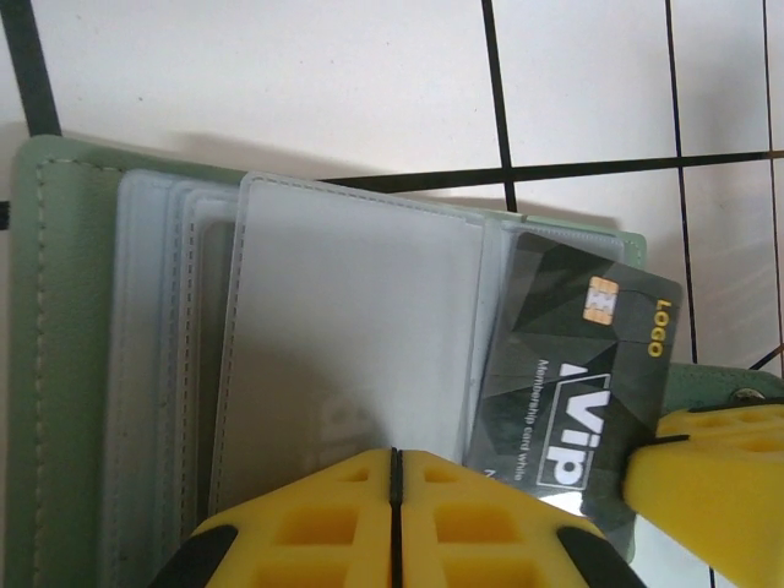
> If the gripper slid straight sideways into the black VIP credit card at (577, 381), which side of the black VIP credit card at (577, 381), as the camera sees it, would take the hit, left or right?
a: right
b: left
b: left
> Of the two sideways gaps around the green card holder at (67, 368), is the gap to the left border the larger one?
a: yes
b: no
b: no
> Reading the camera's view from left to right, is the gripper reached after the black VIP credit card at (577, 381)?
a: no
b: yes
a: no
